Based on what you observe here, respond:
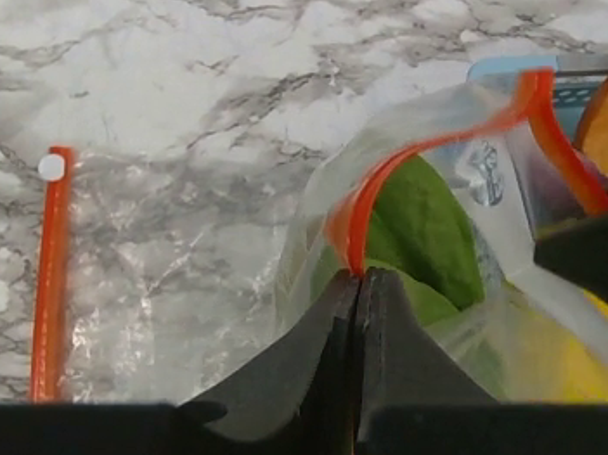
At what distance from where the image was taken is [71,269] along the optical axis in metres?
0.421

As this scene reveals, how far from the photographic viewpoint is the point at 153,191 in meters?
0.433

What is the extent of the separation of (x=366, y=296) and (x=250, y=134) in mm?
336

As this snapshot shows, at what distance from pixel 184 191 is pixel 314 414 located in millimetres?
374

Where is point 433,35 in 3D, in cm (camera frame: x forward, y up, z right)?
(48.0, 13.9, 9.4)

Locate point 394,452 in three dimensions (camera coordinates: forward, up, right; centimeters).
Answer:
(3.2, -1.1, 0.4)

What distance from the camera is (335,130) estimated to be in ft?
1.504

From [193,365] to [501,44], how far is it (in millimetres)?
314

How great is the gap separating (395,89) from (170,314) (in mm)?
212

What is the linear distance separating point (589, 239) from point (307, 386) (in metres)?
0.190

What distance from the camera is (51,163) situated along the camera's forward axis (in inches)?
16.44

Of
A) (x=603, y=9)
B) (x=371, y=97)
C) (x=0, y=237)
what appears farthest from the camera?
(x=603, y=9)

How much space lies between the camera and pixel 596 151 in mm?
413

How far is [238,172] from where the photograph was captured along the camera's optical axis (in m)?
0.444

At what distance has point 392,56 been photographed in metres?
0.472

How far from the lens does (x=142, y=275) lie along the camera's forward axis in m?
0.428

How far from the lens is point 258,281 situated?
1.446 feet

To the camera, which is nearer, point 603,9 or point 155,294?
point 155,294

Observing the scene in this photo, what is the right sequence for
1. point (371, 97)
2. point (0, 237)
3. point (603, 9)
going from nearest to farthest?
point (0, 237), point (371, 97), point (603, 9)

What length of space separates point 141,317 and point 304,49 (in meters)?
0.203

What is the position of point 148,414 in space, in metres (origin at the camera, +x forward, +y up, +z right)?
(0.035, -0.009, -0.008)
